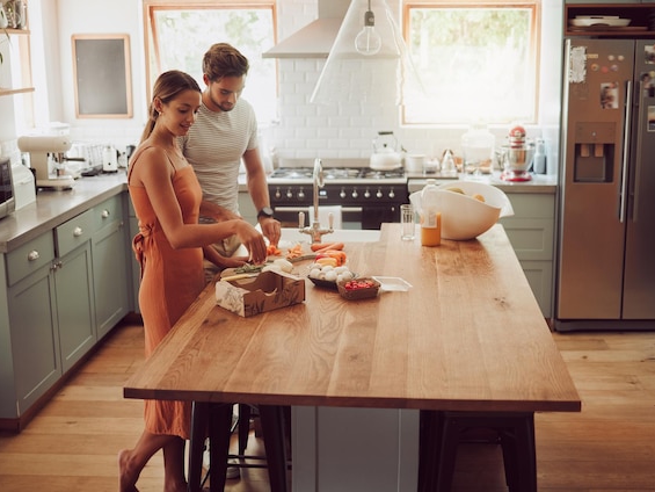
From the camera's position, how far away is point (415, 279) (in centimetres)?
352

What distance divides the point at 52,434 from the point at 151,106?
6.05 ft

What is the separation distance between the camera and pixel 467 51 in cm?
646

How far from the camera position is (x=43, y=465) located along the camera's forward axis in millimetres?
4032

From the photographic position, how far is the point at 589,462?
398cm

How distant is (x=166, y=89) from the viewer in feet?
10.5

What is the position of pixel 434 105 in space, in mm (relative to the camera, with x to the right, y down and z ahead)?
(752, -994, 6561)

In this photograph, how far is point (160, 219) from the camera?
3.24m

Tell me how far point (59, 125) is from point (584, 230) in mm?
3426

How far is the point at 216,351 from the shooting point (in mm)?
2704

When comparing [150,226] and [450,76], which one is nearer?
[150,226]

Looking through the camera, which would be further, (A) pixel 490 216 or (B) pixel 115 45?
(B) pixel 115 45

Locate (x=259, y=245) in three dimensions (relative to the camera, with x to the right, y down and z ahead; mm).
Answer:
(-243, -2, 3314)

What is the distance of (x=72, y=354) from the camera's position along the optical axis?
16.3 feet

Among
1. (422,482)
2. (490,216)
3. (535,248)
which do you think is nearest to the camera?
(422,482)

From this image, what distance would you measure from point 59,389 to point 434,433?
2.61m

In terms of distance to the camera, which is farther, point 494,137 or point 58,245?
point 494,137

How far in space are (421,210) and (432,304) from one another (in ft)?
3.33

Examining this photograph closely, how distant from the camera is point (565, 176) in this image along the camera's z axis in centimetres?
559

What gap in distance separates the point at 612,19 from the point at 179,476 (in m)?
3.77

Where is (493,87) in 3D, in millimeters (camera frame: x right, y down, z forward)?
(1158, -1105, 6489)

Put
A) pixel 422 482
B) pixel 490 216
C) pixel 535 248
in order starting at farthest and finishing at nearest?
1. pixel 535 248
2. pixel 490 216
3. pixel 422 482

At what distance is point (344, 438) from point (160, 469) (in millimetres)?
1458
